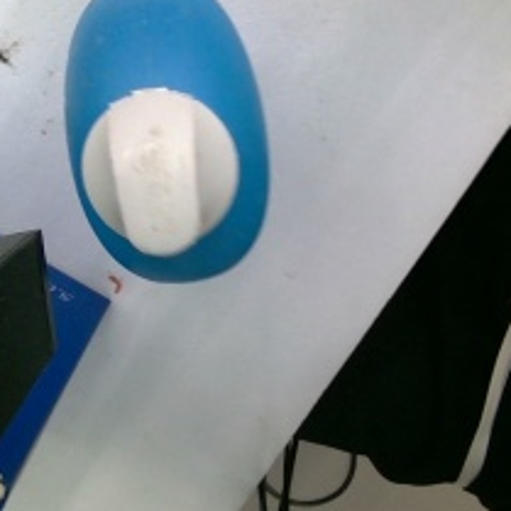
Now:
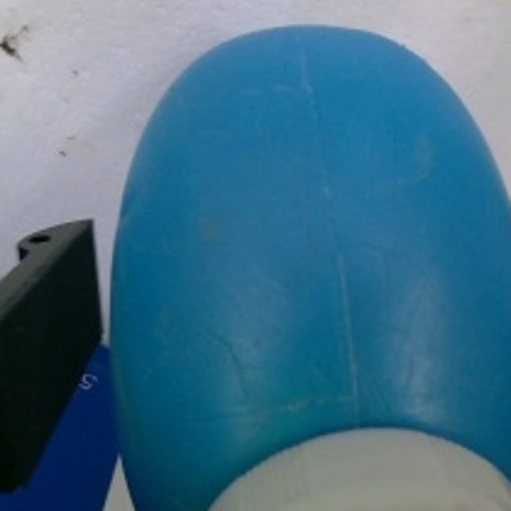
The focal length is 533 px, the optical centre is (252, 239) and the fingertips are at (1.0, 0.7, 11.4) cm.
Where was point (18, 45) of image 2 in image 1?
[10, 55]
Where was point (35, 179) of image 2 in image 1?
[23, 153]
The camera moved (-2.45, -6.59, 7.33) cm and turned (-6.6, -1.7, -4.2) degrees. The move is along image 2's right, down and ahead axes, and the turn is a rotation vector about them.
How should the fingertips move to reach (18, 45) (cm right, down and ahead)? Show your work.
In image 1: (10, 55)
Lens distortion: small
Without the rotation = (10, 55) rotated by (6.6, 1.7, 4.2) degrees = (34, -32)
Disparity in y = -32 − 45 = -77 px
Pixels from centre = -32 − 239 = -271 px
Depth = (focal length × move down − pixels from centre × move ahead) / disparity = (533 × (-6.59) − (-271) × 7.33) / (-77) = (-3512.47 − (-1986.43)) / (-77) = -1526.04 / (-77) = 19.8 cm
Right of the camera = (x − centre x) × depth / focal length = (18 − 252) × 19.8 / 533 = -8.7 cm
Down from the camera = (y − centre y) × depth / focal length = (45 − 239) × 19.8 / 533 = -7.2 cm
From the fingertips = (right, down, depth) − fingertips = (-8.7, -7.2, 19.8) − (1.0, 0.7, 11.4) = (-9.7, -7.9, 8.4) cm
If I closed now, would that point be between the fingertips? no
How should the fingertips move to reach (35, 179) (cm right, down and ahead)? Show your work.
In image 1: (23, 153)
Lens distortion: small
Without the rotation = (23, 153) rotated by (6.6, 1.7, 4.2) degrees = (45, 74)
Disparity in y = 74 − 179 = -105 px
Pixels from centre = 74 − 239 = -165 px
Depth = (focal length × move down − pixels from centre × move ahead) / disparity = (533 × (-6.59) − (-165) × 7.33) / (-105) = (-3512.47 − (-1209.45)) / (-105) = -2303.02 / (-105) = 21.9 cm
Right of the camera = (x − centre x) × depth / focal length = (35 − 252) × 21.9 / 533 = -8.9 cm
Down from the camera = (y − centre y) × depth / focal length = (179 − 239) × 21.9 / 533 = -2.5 cm
From the fingertips = (right, down, depth) − fingertips = (-8.9, -2.5, 21.9) − (1.0, 0.7, 11.4) = (-9.9, -3.2, 10.5) cm
If I closed now, would that point be between the fingertips? no
